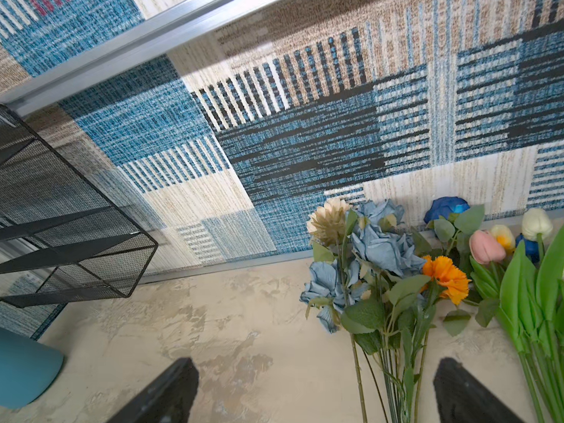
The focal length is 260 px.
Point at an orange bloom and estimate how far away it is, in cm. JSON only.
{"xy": [439, 268], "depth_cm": 32.0}
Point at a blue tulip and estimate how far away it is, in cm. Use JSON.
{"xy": [446, 206], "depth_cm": 41.3}
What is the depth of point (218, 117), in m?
0.400
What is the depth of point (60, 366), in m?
0.523
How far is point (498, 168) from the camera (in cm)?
39.9
